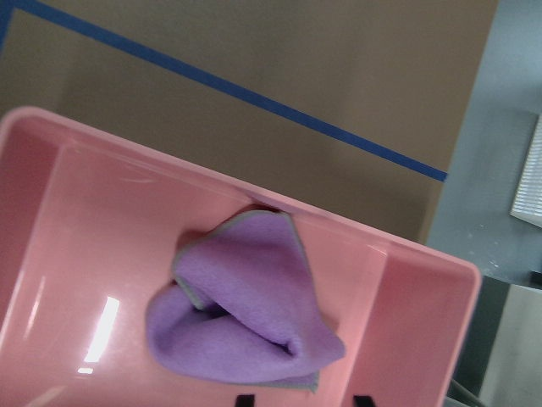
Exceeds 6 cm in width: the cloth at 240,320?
yes
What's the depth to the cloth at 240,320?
Depth: 29.1 cm.
